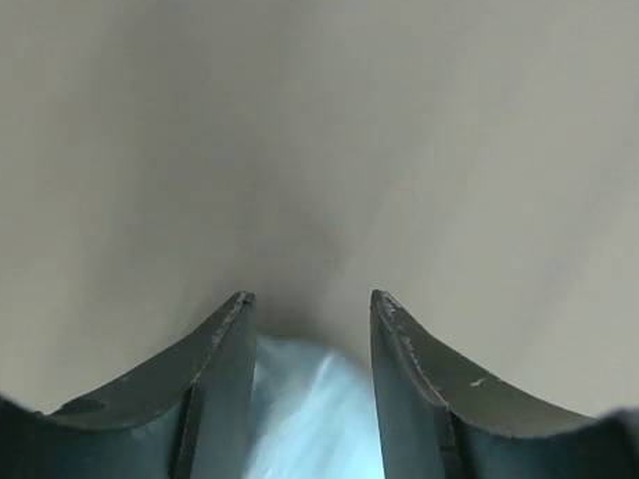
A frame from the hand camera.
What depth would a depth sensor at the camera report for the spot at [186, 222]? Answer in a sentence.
It's about 15.6 cm away.
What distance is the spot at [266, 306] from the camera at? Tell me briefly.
16.5 cm from the camera.
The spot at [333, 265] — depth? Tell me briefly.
About 16.7 cm.
